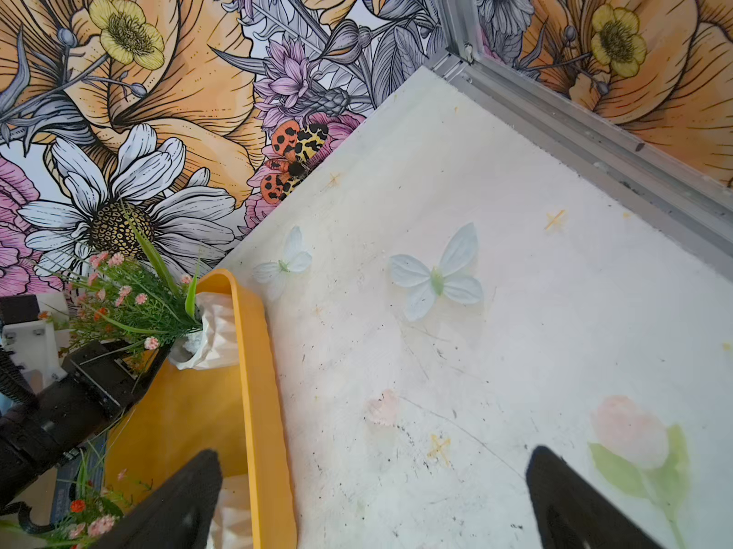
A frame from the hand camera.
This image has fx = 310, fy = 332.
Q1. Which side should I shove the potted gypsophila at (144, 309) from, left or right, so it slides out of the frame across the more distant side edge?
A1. left

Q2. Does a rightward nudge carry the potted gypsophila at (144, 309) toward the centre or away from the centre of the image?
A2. toward the centre

